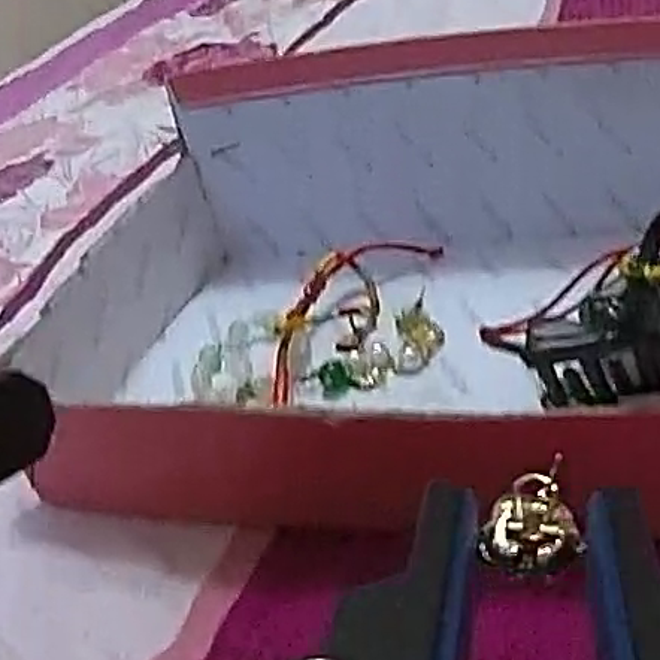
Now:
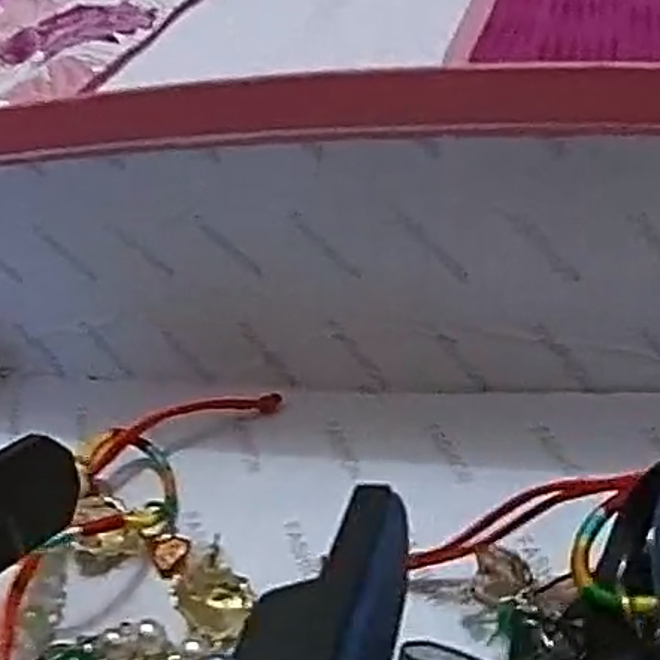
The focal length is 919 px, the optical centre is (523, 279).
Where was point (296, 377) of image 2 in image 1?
[450, 236]
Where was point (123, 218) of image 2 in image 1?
[343, 132]
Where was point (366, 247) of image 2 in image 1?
[502, 140]
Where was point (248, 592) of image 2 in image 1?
[439, 331]
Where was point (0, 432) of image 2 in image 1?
[237, 287]
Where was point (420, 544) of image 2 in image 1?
[542, 303]
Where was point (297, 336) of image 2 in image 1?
[453, 208]
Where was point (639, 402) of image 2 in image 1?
out of view
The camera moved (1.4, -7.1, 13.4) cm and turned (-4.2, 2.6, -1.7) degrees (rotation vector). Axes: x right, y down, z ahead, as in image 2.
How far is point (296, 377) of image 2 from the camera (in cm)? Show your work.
Same point in image 1: (450, 236)
Lens distortion: small
With the camera's turn undone = (450, 236) rotated by (4.2, -2.6, 1.7) degrees = (410, 165)
Parallax in y = 165 - 377 = -212 px
Pixels from centre = 165 - 279 = -114 px
Depth = (focal length * move down - pixels from centre * move ahead) / parallax = (919 * (-7.1) - (-114) * 13.4) / (-212) = (-6524.9 - (-1527.6)) / (-212) = -4997.3 / (-212) = 23.6 cm
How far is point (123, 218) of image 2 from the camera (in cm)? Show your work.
Same point in image 1: (343, 132)
Lens distortion: too large to triangulate
Estimated depth ≈ 21.2 cm
